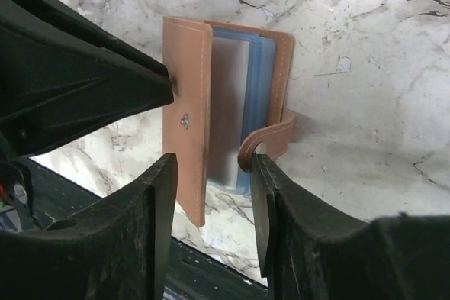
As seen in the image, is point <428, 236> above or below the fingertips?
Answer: Point <428, 236> appears below the fingertips in the image.
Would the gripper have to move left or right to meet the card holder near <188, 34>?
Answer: Measured against the claw, the card holder near <188, 34> lies left.
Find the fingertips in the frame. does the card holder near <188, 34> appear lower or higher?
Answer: In the frame, the card holder near <188, 34> appears higher than the fingertips.
